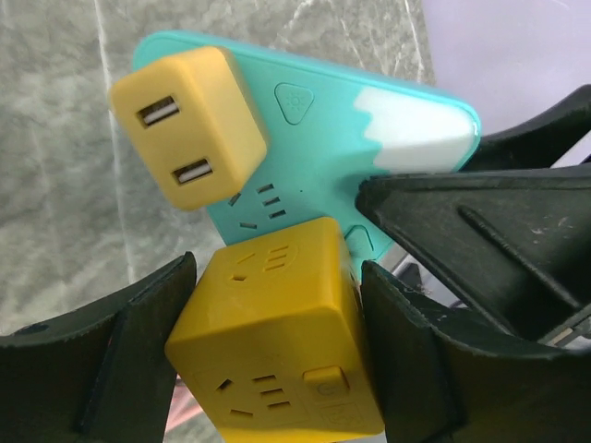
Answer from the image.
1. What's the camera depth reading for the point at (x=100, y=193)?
About 228 millimetres.
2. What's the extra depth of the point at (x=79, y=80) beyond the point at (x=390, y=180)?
About 92 millimetres.
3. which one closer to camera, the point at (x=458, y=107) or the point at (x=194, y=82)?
The point at (x=194, y=82).
